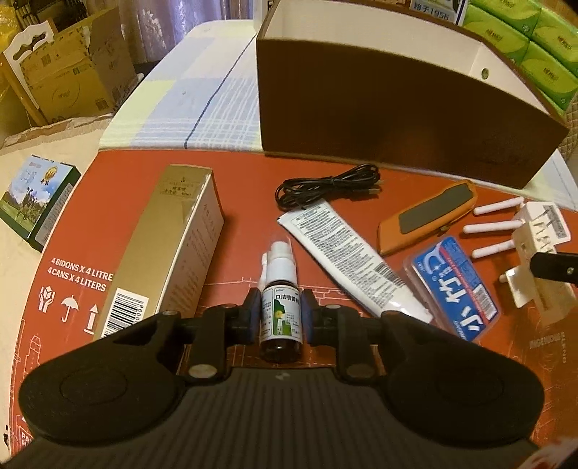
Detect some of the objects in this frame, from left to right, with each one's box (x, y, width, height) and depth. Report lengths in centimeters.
- brown cardboard box: [256, 0, 312, 188], 17.6 cm
- black cable: [275, 164, 105, 47], 22.0 cm
- white tube: [277, 201, 156, 122], 19.0 cm
- orange utility knife: [378, 180, 99, 75], 20.2 cm
- blue plastic case: [405, 236, 95, 105], 16.2 cm
- white tube: [462, 220, 62, 13], 20.5 cm
- white tube: [471, 240, 44, 19], 19.7 cm
- white tube: [473, 197, 51, 18], 22.4 cm

